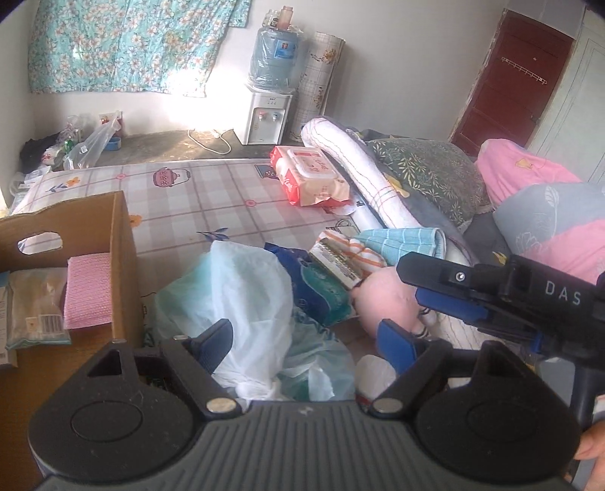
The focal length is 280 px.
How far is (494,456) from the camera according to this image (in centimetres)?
3.7

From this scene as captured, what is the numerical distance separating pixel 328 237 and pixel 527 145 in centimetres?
264.2

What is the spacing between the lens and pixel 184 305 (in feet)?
0.768

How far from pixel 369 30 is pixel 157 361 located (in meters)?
2.227

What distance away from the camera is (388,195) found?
0.483 m

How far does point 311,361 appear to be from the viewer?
0.221 metres

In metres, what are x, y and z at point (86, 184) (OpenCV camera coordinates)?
(-0.436, -0.148, 0.424)

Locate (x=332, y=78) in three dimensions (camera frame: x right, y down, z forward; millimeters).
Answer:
(195, -1283, 1716)

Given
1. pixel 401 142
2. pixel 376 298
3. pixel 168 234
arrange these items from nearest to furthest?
pixel 376 298
pixel 168 234
pixel 401 142

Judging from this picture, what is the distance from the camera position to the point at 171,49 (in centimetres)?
118.0

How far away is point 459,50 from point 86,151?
2980 millimetres

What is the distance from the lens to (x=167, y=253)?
1.236 ft

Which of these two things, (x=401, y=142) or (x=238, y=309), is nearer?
(x=238, y=309)

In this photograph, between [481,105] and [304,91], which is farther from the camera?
[481,105]

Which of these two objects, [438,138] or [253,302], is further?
[438,138]

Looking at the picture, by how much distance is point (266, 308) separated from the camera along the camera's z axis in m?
0.229

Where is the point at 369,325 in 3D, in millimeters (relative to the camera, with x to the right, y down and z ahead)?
(79, 83, 338)

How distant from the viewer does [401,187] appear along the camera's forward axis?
1.653 feet

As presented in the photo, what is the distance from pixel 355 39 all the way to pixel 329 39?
310 millimetres

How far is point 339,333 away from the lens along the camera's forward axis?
357mm

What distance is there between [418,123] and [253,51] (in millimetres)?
1685

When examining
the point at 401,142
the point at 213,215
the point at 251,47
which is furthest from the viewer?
the point at 251,47

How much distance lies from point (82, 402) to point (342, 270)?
12.93 inches
